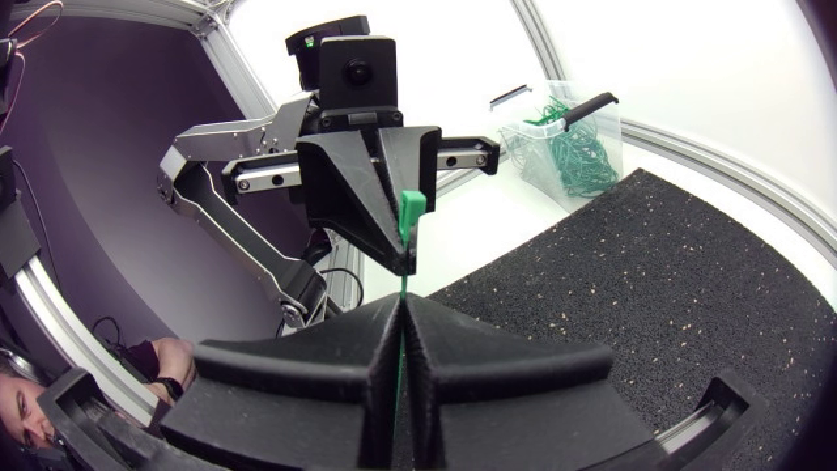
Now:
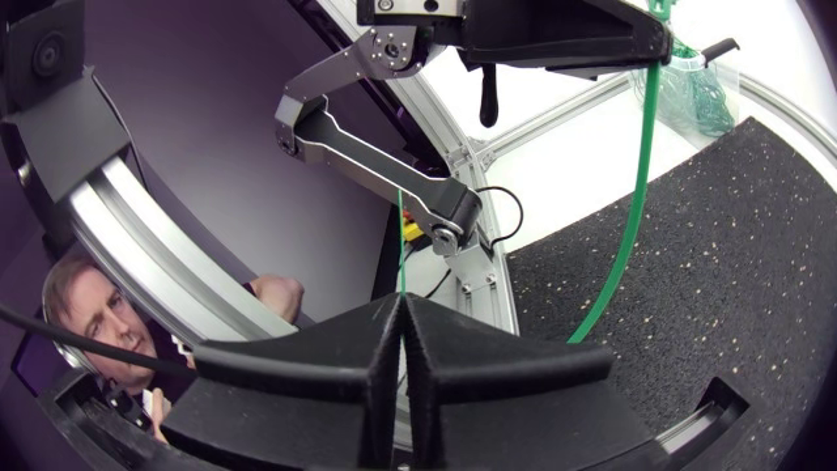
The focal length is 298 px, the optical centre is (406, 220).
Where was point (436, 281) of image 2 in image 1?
hidden
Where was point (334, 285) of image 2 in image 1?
hidden
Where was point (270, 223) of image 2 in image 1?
[186, 282]
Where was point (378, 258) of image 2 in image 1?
hidden
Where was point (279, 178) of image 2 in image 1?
[197, 239]
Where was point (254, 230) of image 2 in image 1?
[171, 289]
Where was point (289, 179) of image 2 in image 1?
[207, 241]
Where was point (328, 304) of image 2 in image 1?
hidden
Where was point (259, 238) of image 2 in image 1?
[176, 297]
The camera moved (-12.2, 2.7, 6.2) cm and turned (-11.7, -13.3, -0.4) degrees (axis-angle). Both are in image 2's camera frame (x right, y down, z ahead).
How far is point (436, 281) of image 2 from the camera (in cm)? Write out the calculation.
Match in image 1: hidden, so can't triangulate
Estimated depth: about 54.2 cm
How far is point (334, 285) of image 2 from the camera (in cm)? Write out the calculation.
Match in image 1: hidden, so can't triangulate
Estimated depth: about 157.4 cm
